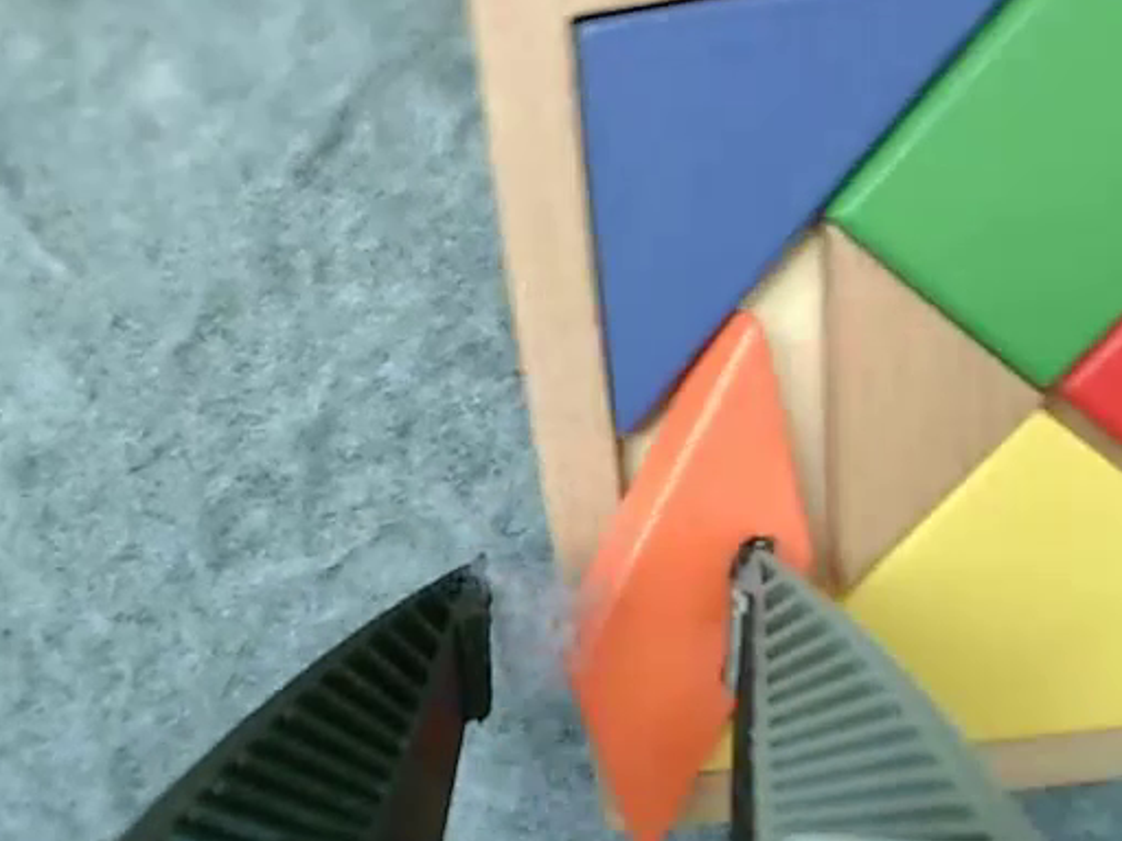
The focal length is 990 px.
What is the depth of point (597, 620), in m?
0.128
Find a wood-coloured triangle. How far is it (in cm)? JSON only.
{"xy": [917, 410], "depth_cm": 11.9}
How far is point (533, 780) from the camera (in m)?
0.149
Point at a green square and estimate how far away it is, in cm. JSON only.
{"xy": [1048, 160], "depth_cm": 10.5}
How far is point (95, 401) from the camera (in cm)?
12.6
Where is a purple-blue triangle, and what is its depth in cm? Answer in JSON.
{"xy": [746, 130], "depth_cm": 10.8}
